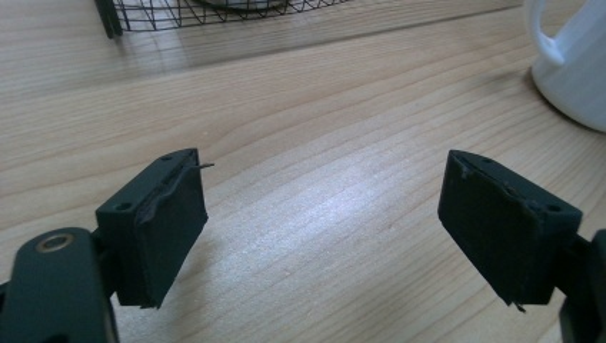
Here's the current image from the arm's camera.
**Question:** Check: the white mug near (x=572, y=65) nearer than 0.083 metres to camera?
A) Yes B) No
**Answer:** B) No

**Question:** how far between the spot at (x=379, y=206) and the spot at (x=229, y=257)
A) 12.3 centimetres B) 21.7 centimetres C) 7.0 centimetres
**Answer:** C) 7.0 centimetres

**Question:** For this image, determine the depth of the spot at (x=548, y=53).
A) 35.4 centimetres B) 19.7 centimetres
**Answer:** B) 19.7 centimetres

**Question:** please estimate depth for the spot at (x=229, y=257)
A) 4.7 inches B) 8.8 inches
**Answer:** A) 4.7 inches

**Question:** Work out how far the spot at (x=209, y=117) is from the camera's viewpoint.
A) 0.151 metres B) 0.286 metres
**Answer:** A) 0.151 metres

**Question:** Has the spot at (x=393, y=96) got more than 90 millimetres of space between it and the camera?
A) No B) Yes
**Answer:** B) Yes

